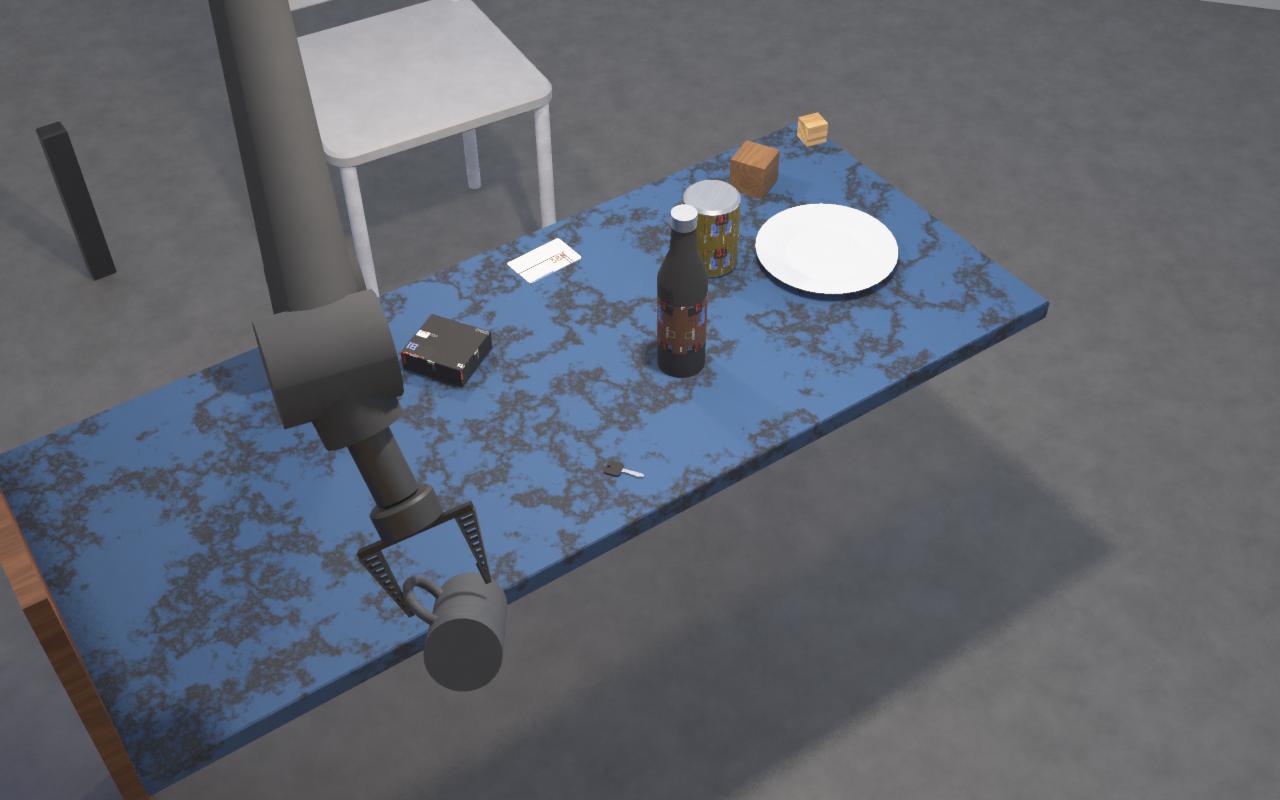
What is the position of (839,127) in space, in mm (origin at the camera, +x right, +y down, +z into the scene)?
(466, -637, 3264)

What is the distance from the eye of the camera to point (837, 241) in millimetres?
1894

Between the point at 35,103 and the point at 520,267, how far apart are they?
204.3cm

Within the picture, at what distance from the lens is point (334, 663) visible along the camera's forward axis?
4.675ft

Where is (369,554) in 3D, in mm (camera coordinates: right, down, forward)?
(-239, 136, 1233)

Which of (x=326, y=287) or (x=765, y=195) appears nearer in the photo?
(x=326, y=287)

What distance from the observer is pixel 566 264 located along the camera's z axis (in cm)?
186.8

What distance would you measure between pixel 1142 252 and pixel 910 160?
1.812 feet

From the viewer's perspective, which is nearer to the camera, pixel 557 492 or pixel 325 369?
pixel 325 369

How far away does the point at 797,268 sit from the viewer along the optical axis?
6.083ft

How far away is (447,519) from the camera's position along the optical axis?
1.229 meters

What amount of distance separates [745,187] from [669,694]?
0.795 m

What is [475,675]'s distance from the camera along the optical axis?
1213 millimetres

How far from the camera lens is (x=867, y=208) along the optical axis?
1951mm

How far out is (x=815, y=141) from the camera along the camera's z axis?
2055mm

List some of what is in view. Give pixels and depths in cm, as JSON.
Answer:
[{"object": "can", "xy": [716, 224], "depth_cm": 178.1}, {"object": "plate", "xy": [826, 248], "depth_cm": 188.3}]

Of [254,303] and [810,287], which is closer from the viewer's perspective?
[810,287]

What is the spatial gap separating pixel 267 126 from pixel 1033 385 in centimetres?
179.0
